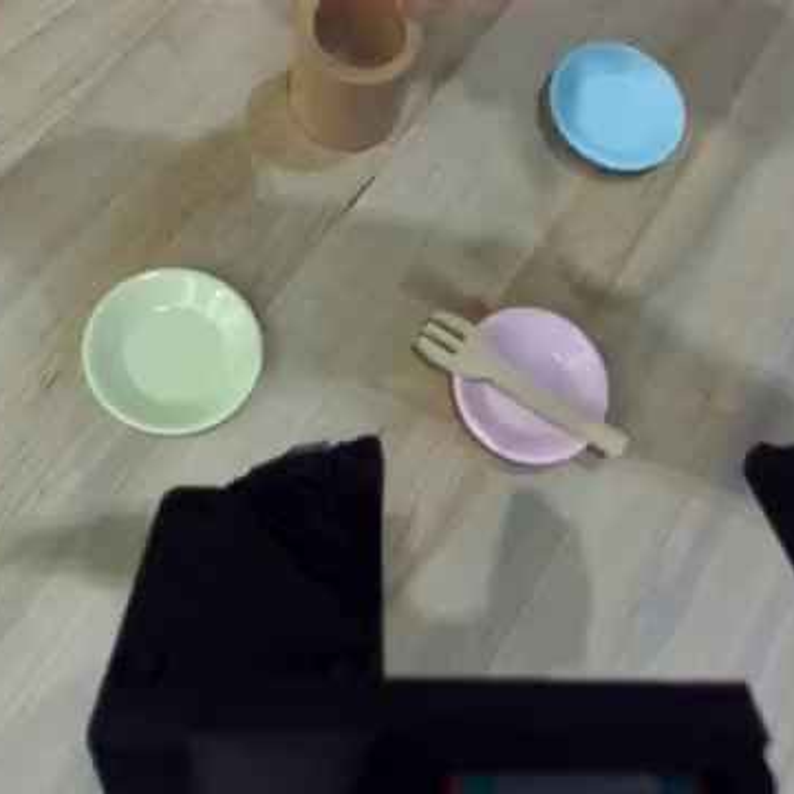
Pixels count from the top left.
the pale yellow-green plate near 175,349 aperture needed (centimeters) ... 8.0
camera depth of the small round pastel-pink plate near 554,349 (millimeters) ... 403
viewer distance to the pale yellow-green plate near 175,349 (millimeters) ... 372
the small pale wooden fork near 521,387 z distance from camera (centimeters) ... 38.5
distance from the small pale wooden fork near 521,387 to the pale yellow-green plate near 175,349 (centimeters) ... 16.4
